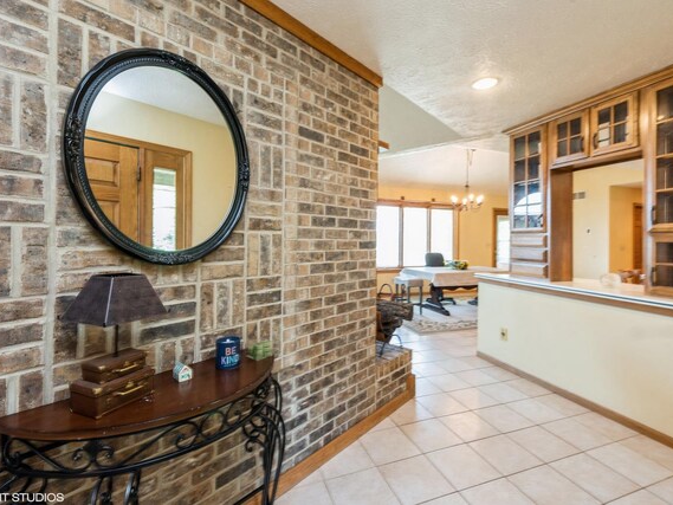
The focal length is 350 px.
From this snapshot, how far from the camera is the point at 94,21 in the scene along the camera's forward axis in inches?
44.9

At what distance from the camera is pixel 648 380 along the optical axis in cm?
219

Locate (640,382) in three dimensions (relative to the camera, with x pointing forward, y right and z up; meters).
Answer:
(2.24, 2.03, -0.87)

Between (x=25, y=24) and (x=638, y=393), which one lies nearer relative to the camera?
(x=25, y=24)

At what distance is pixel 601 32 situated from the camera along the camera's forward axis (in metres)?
1.81

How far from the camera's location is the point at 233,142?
1.53 meters

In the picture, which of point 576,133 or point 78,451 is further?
point 576,133

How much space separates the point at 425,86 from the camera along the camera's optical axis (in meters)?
2.52

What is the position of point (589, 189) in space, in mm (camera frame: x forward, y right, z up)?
(6161, 4611, 1140)

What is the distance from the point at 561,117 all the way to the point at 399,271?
4924 millimetres

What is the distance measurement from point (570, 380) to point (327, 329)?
2.14 meters

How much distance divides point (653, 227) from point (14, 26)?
129 inches

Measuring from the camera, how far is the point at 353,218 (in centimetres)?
220

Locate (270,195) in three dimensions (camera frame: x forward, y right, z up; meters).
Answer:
(1.71, -0.32, 0.28)

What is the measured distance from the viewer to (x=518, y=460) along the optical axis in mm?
1988

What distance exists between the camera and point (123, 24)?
3.97 ft

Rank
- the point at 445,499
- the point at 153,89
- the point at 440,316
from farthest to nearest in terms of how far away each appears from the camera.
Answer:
the point at 440,316 → the point at 445,499 → the point at 153,89

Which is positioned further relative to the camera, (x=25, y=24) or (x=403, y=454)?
(x=403, y=454)

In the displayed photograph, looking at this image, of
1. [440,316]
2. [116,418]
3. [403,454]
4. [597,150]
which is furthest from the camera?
[440,316]

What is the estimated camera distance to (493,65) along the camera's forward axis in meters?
2.18

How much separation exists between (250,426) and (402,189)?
6609 millimetres

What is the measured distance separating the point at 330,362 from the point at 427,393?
4.18 ft

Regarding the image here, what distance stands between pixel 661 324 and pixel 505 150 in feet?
9.57
